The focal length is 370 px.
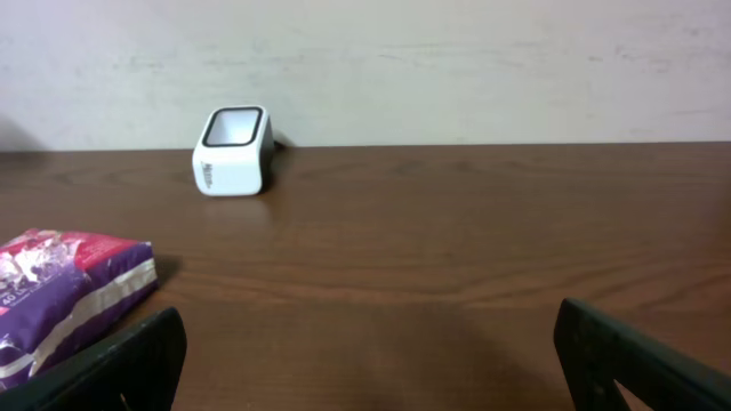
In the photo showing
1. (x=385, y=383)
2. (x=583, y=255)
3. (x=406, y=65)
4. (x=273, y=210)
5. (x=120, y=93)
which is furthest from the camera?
(x=120, y=93)

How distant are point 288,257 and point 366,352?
13.8cm

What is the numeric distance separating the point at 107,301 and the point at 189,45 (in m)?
0.406

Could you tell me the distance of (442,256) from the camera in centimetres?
36.4

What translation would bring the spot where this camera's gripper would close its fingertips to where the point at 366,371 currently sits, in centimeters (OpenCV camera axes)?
(0.3, 8.5, 16.9)

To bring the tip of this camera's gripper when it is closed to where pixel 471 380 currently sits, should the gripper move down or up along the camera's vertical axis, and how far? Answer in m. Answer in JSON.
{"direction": "down", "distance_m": 0.086}

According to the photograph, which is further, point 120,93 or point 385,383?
point 120,93

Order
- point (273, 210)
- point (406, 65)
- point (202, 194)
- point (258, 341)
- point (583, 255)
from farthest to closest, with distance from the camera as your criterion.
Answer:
point (406, 65) → point (202, 194) → point (273, 210) → point (583, 255) → point (258, 341)

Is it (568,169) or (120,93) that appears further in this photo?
(120,93)

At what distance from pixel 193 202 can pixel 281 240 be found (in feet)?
0.516

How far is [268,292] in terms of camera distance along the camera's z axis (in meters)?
0.334

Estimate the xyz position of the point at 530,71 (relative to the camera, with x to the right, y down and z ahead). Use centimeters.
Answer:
(24.0, -18.9, 52.5)

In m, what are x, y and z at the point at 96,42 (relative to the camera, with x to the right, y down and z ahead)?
(-0.403, -0.245, 0.557)

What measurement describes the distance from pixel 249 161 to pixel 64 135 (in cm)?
42.8

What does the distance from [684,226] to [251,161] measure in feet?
1.598

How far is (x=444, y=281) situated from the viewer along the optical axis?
1.099 ft

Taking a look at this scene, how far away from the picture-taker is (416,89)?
552 millimetres

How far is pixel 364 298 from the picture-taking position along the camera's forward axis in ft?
1.058

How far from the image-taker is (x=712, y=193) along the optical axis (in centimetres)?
43.4

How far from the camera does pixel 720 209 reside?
40.6cm

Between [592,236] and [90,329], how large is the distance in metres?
0.459

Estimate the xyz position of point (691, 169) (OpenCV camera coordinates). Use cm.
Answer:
(43.8, -4.6, 48.8)

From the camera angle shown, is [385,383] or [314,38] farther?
[314,38]

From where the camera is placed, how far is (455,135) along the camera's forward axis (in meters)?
0.584

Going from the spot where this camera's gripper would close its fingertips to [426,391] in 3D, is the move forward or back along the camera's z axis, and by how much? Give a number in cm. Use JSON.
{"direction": "forward", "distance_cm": 15.4}

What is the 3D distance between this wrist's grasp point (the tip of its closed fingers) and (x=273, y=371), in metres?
0.202

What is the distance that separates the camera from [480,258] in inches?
14.09
